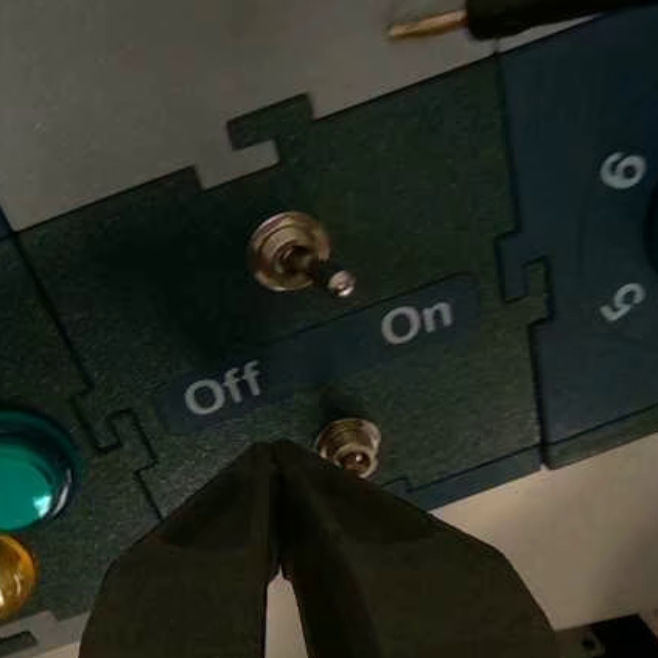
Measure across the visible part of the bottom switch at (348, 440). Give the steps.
Real size ≈ 1.5 cm
Edge pixels: (322, 427), (379, 456)
Apparent size = √((379 − 322)² + (456 − 427)²) = 64 px
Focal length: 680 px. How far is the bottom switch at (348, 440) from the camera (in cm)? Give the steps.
Depth = focal length × real size / apparent size = 680 × 1.5 / 64 = 15.9 cm
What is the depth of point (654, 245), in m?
0.150
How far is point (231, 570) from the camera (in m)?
0.082
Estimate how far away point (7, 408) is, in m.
0.147
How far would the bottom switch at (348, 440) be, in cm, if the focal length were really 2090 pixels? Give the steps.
Depth = focal length × real size / apparent size = 2090 × 1.5 / 64 = 49.0 cm
